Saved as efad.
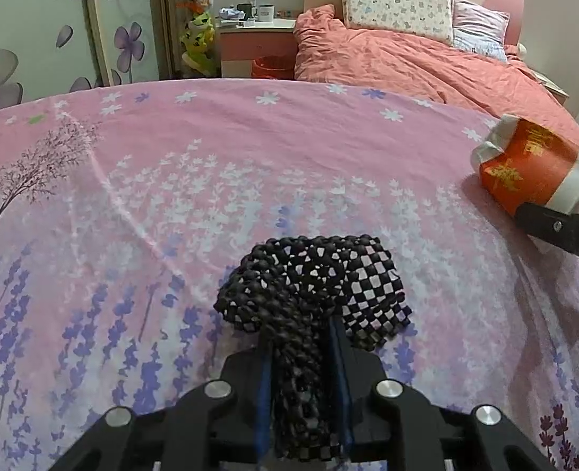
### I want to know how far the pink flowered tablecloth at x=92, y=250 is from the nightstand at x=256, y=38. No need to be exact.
about 68 inches

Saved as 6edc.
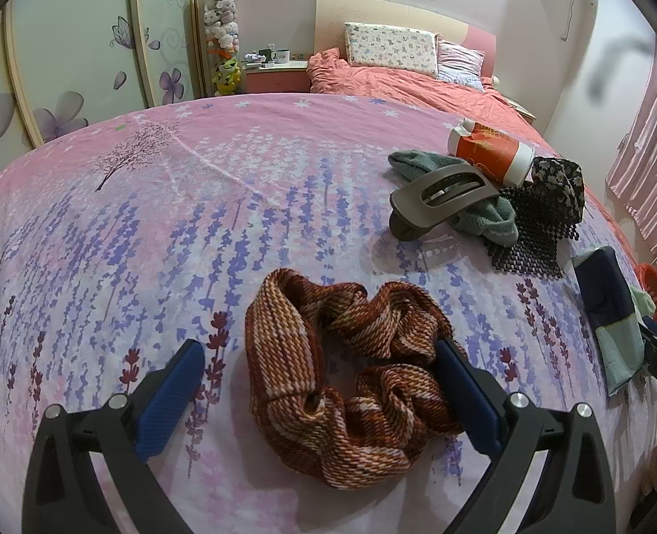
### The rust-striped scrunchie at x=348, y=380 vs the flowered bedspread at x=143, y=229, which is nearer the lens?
the rust-striped scrunchie

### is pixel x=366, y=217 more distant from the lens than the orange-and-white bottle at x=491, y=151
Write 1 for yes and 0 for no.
0

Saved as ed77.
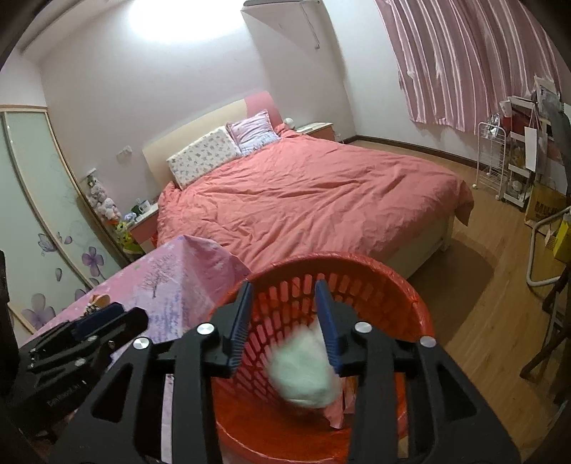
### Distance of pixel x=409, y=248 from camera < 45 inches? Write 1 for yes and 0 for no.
1

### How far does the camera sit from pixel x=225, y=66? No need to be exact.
about 69 inches

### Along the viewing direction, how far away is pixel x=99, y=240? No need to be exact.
about 66 inches

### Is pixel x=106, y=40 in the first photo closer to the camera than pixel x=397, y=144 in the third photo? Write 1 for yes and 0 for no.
1

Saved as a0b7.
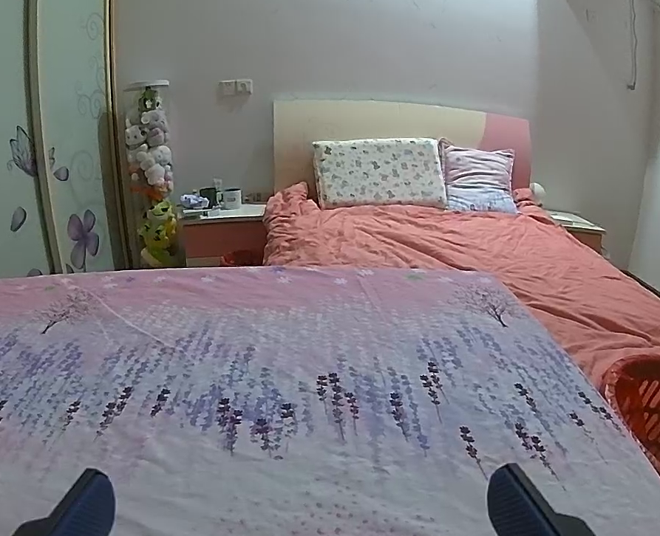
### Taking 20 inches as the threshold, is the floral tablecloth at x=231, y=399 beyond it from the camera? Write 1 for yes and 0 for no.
0

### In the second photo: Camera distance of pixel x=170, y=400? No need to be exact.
about 3 inches

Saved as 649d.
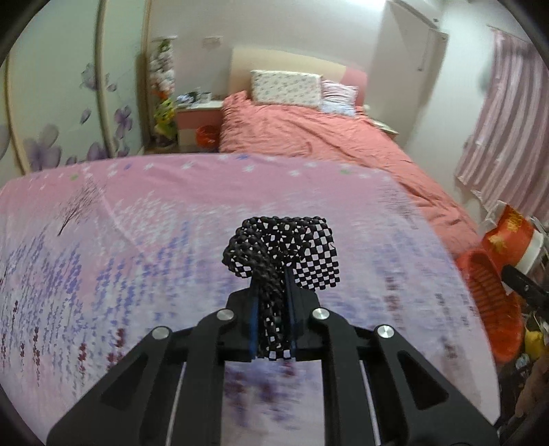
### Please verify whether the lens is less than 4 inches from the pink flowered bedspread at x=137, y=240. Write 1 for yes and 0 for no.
0

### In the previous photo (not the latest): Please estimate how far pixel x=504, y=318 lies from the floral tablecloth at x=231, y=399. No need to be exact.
about 14 inches

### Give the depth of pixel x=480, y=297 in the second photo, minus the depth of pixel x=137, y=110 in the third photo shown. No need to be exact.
-56 inches

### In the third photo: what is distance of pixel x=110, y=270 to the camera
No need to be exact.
about 66 inches

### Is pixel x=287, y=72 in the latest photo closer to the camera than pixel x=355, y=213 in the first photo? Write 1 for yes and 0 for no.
0

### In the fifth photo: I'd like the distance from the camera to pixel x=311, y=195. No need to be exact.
about 12 inches

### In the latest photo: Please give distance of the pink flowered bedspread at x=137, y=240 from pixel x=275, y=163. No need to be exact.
about 10 inches

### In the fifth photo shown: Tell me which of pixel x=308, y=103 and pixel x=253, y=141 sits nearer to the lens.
pixel x=253, y=141

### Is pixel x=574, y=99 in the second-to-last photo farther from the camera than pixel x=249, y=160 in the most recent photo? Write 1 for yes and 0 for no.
1

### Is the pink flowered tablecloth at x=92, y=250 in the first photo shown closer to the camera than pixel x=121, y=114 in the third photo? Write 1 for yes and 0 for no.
1

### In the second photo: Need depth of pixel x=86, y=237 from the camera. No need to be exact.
about 6 inches

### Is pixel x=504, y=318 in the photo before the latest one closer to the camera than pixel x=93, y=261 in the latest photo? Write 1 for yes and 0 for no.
0

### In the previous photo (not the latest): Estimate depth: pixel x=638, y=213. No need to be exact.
about 108 inches

